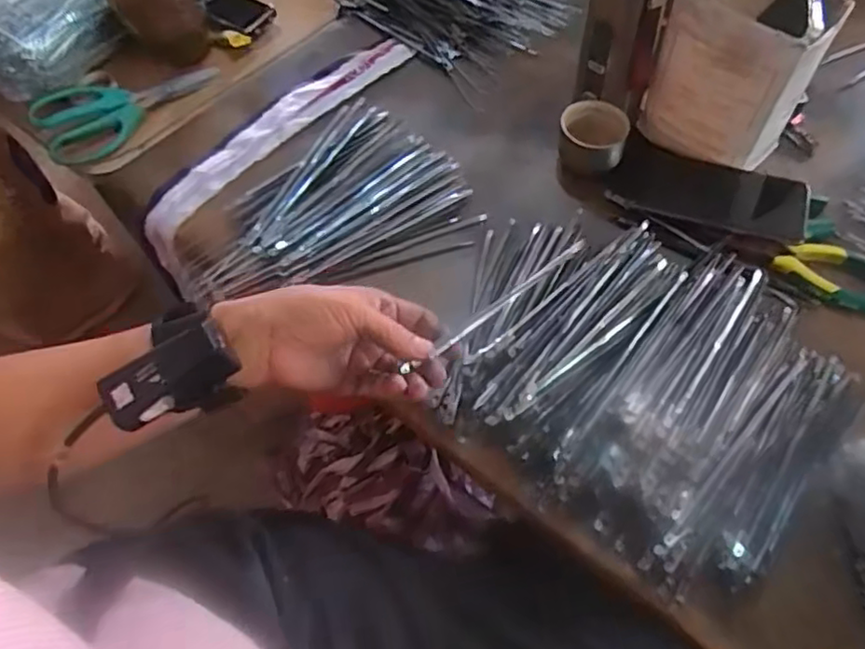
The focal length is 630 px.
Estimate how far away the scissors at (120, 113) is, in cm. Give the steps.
Opposite edges: (30, 124), (218, 73)
True size across the view ≈ 20.2 cm
Size in the image = √((218 − 30)² + (124 − 73)²) = 195 px
Distance = focal length × true size ÷ size in the image = 630 × 20.2 ÷ 195 = 65.3 cm
